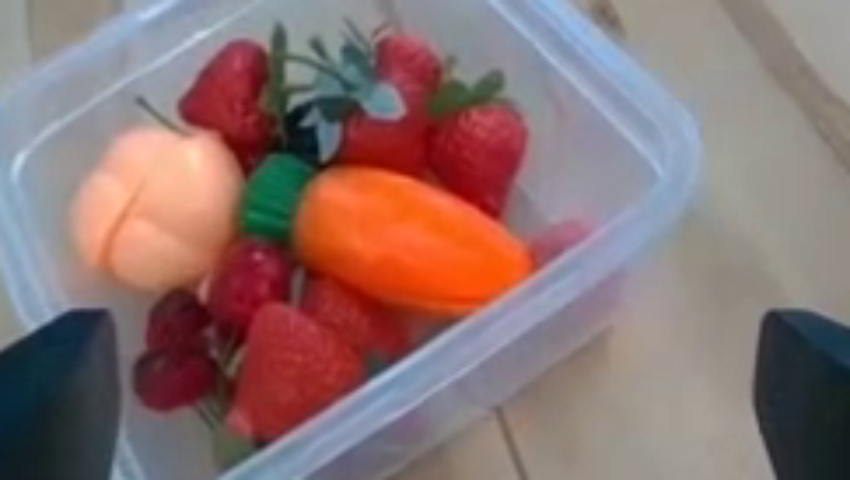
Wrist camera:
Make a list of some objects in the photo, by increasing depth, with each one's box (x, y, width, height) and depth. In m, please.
red strawberry: [227, 301, 137, 140]; 0.284 m
red strawberry: [297, 277, 112, 87]; 0.317 m
orange toy carrot: [241, 154, 291, 161]; 0.319 m
red strawberry: [133, 350, 87, 63]; 0.322 m
red strawberry: [206, 238, 88, 95]; 0.323 m
red strawberry: [143, 291, 70, 63]; 0.336 m
red strawberry: [336, 112, 94, 67]; 0.337 m
peach toy fruit: [70, 126, 175, 168]; 0.341 m
red strawberry: [430, 102, 98, 115]; 0.342 m
red strawberry: [178, 39, 98, 133]; 0.356 m
red strawberry: [374, 32, 70, 84]; 0.360 m

